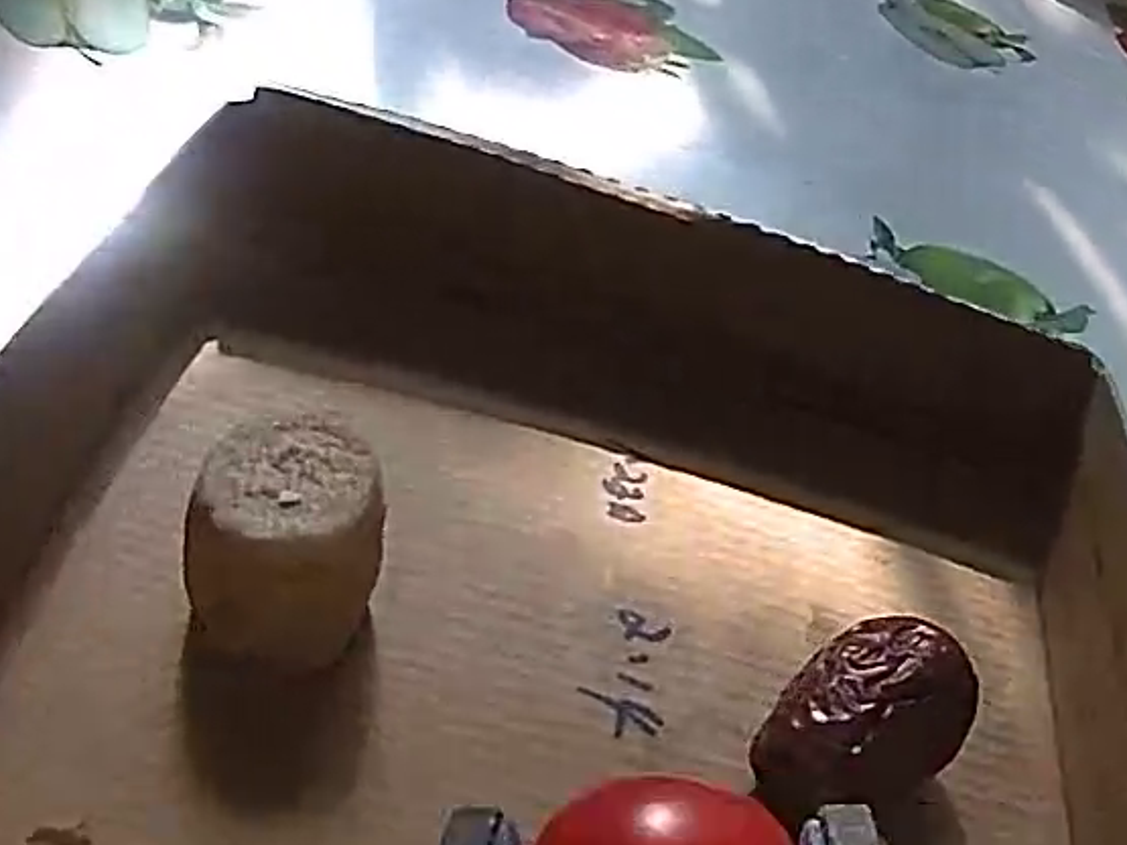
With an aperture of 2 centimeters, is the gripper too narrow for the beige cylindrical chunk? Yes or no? yes
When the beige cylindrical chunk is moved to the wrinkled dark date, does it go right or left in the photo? right
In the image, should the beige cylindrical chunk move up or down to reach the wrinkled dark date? down
